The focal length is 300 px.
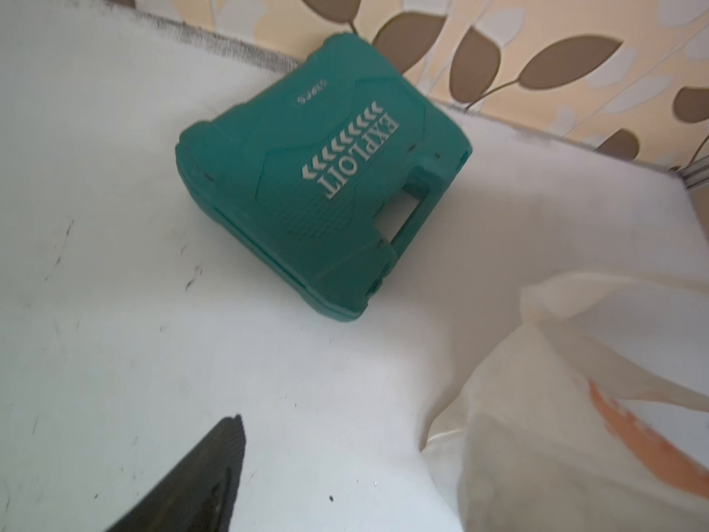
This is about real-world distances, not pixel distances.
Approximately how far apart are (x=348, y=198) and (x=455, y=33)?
26.7cm

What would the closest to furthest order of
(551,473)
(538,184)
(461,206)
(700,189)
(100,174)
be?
1. (551,473)
2. (100,174)
3. (461,206)
4. (538,184)
5. (700,189)

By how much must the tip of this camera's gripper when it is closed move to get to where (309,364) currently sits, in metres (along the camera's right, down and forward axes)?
(-0.039, 0.028, 0.157)

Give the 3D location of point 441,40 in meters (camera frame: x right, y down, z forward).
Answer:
(0.108, -0.262, 0.365)

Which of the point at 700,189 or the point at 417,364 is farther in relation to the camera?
the point at 700,189

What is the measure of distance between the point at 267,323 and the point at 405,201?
190 mm

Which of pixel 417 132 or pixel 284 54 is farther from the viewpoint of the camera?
pixel 284 54

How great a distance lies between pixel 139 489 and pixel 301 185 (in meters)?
0.227

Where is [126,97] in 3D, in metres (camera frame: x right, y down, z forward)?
(-0.214, -0.149, 0.280)

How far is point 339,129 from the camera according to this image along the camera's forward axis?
0.274 metres

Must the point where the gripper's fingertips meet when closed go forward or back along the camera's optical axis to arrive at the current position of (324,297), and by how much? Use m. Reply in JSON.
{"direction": "forward", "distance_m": 0.128}

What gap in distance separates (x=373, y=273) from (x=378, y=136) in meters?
0.132

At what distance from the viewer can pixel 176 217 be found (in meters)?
0.259

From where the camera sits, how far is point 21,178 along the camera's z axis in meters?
0.234

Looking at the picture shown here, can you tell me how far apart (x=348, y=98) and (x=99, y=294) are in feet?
0.860

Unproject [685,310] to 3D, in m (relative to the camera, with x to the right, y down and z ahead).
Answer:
(0.482, 0.060, 0.426)

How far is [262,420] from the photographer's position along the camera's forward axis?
0.230m

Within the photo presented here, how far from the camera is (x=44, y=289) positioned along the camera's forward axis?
0.216 m

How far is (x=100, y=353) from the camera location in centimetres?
21.4

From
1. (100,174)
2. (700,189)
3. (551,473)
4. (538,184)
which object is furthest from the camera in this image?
(700,189)

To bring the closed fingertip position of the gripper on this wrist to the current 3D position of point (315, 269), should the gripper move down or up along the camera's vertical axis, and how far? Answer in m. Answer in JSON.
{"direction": "up", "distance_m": 0.048}

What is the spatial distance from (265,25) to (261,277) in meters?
0.288

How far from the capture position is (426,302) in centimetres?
30.4

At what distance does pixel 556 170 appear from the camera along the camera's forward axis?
44.2 cm

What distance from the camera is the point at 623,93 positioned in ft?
1.405

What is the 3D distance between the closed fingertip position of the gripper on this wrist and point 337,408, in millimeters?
166

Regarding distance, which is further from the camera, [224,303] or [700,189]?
[700,189]
